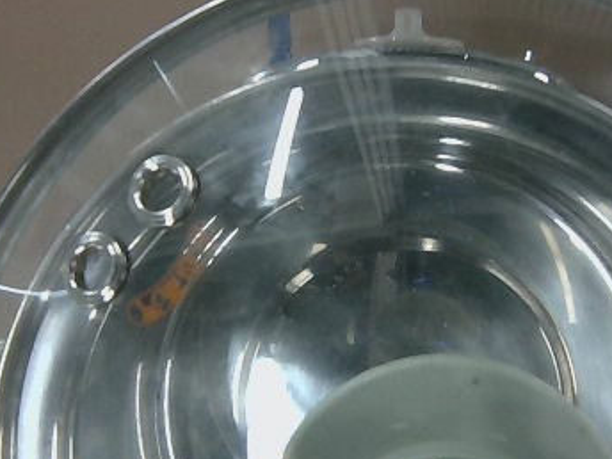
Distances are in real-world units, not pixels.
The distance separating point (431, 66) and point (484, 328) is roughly 4.3 inches.
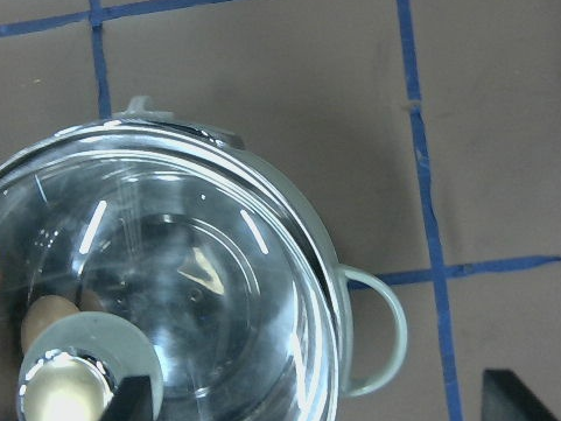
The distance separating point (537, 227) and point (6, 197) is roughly 14.3 inches.
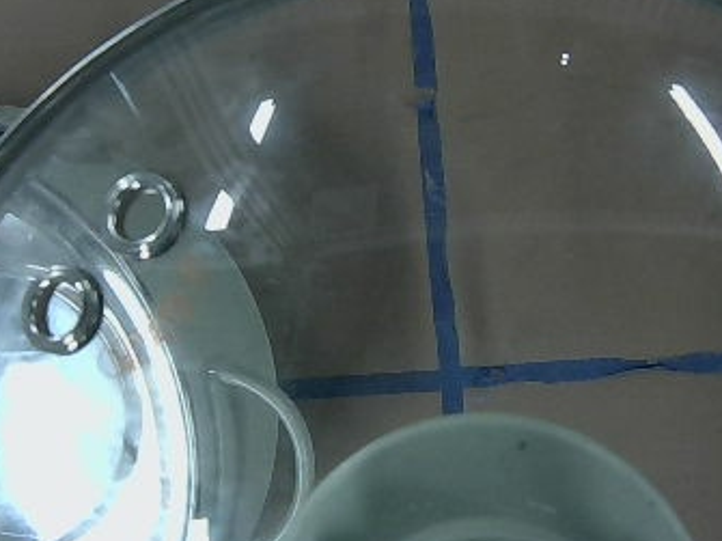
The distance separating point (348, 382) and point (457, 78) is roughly 5.7 inches.
